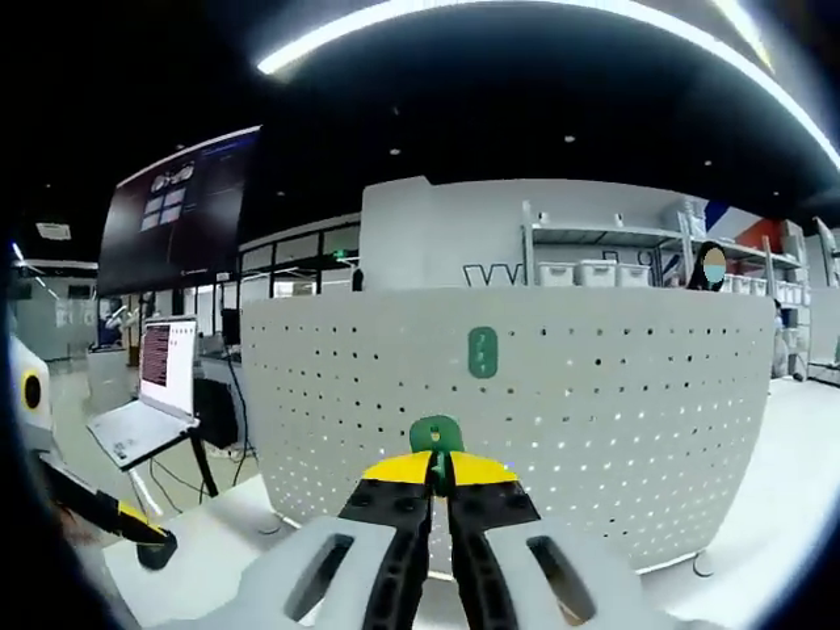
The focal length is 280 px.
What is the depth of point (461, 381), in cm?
24.3
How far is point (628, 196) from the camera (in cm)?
223.7
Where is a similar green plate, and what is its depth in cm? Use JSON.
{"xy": [483, 352], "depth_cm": 23.6}
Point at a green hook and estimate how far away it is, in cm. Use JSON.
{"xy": [436, 437], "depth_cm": 12.6}
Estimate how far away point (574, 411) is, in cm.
21.4
